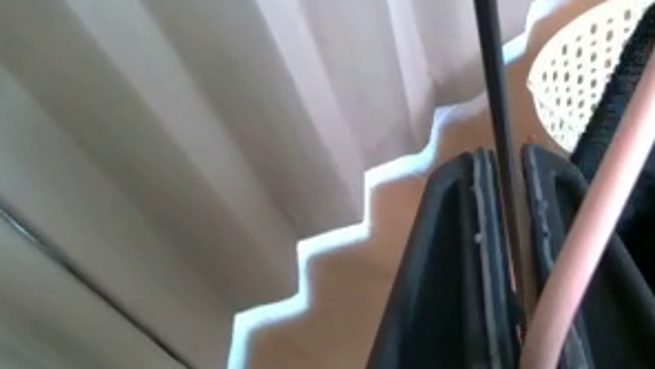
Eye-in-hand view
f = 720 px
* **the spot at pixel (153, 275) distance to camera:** 110.2 centimeters.
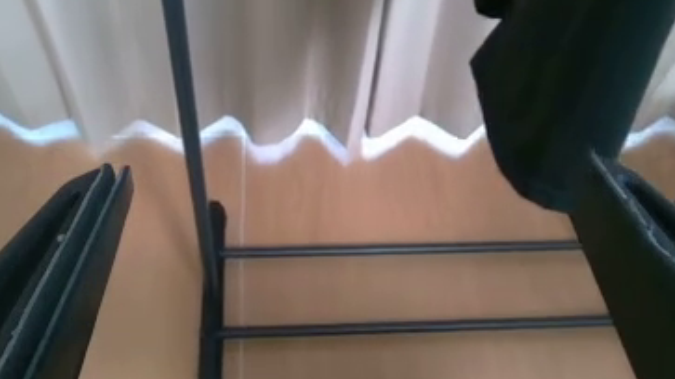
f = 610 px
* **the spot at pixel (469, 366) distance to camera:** 106.5 centimeters.
